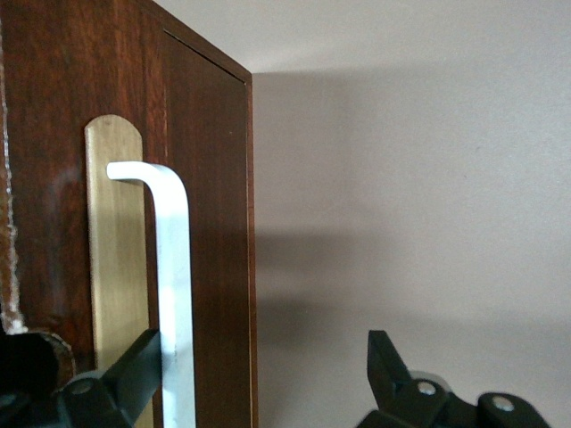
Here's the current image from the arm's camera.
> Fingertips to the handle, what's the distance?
9.1 centimeters away.
